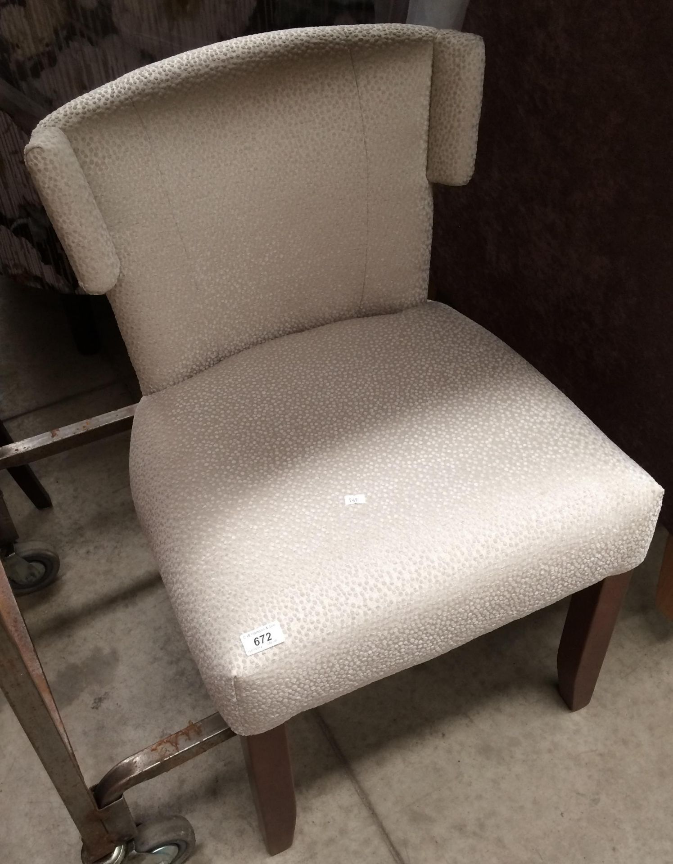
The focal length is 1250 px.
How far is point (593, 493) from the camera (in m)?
1.391
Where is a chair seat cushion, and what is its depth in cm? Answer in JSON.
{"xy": [416, 527], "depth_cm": 134.8}
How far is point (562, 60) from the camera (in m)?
1.605
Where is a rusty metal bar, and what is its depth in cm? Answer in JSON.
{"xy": [161, 757], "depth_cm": 141.8}
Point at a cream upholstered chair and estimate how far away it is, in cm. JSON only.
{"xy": [328, 376], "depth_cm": 152.3}
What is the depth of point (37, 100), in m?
1.831
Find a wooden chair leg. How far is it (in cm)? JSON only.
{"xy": [587, 638], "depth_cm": 158.5}
